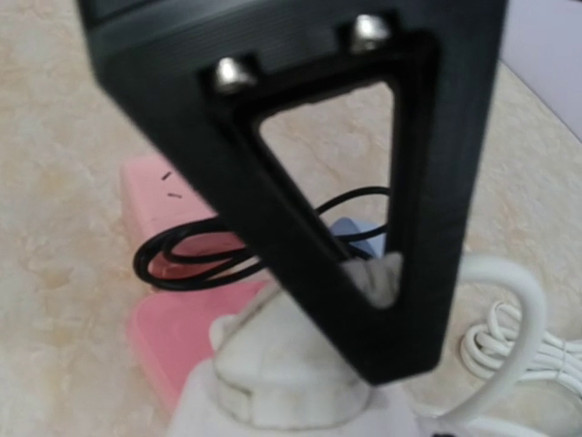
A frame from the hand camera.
**Question:** Tell me how far into the scene the spot at pixel (422, 323) sits, measured from the camera. Measure in cm.
**Answer:** The depth is 8.2cm.

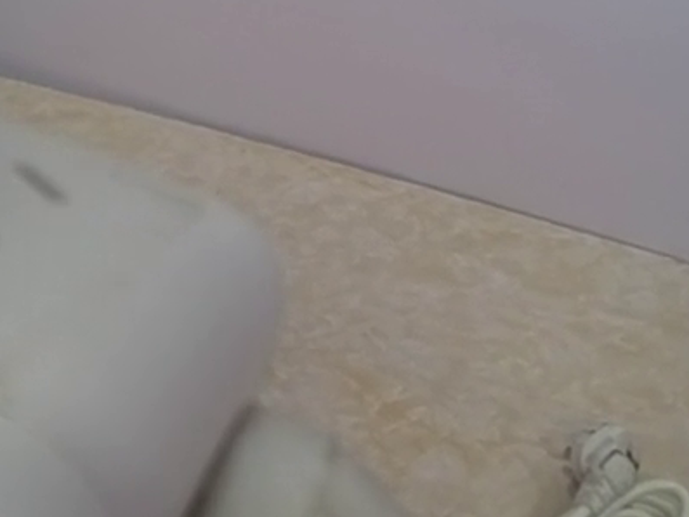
**Question:** Tell me how far into the scene the plug @ (603, 464) sits, measured from the camera. Measure in cm.
**Answer:** The depth is 39.1cm.

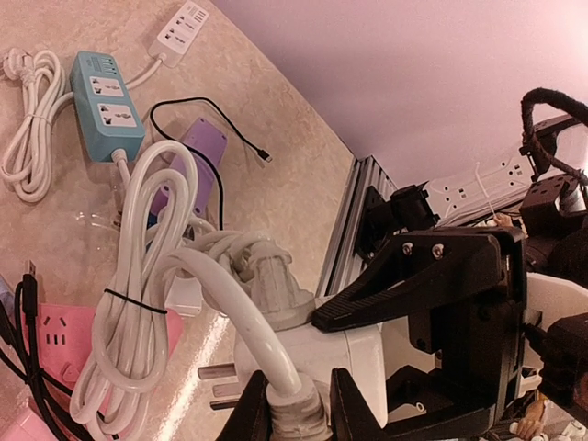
**Question:** Tell me how far into the scene the white socket cube @ (317, 359) sits, measured from the camera. Measure in cm.
**Answer:** The depth is 11.1cm.

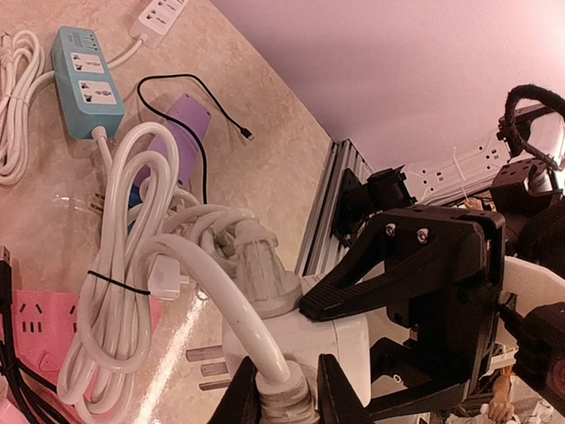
**Question:** Tell me how far into the scene the plug @ (305, 339) sits, measured from the camera. Measure in cm.
**Answer:** The depth is 10.8cm.

